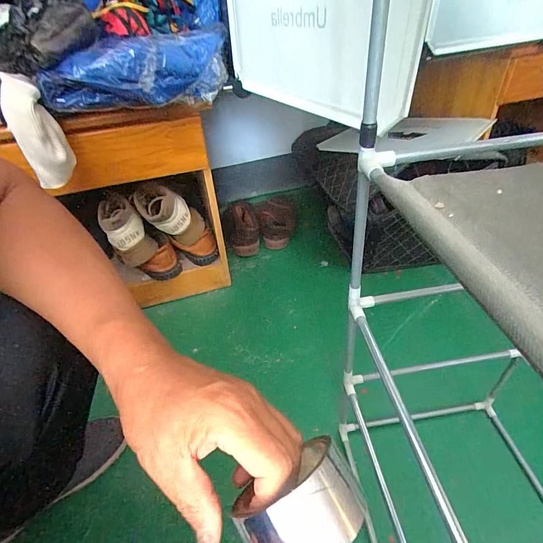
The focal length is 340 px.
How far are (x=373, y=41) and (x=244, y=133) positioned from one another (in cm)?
103.6

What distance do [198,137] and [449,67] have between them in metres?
0.686

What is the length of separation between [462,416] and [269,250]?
65.1 cm

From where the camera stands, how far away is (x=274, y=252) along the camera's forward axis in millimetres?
1062

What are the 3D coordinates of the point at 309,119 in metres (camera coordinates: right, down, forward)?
(0.124, -0.495, 1.115)

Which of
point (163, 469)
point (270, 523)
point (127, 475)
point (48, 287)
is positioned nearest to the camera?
point (270, 523)

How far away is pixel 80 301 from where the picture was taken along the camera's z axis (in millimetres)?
270

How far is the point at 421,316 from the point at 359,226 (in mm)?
570

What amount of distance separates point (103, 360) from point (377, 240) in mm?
713

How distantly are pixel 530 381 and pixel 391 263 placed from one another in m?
0.401

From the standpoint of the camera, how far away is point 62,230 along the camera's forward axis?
12.12 inches

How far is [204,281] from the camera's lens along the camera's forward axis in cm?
91.0

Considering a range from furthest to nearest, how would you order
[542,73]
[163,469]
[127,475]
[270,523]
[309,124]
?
[309,124] → [542,73] → [127,475] → [163,469] → [270,523]

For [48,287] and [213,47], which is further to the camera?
[213,47]

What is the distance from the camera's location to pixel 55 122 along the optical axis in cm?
52.9

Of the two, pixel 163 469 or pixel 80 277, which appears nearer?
pixel 163 469

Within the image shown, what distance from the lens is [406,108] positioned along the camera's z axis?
348mm

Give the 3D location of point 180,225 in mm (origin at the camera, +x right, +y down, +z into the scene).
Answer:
(-212, -107, 798)

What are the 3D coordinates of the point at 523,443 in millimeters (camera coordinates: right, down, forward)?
(431, 293, 593)

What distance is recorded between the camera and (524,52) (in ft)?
2.709

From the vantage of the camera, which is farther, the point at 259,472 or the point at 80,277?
the point at 80,277

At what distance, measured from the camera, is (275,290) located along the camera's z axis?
0.956 m

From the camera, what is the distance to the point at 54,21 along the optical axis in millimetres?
439
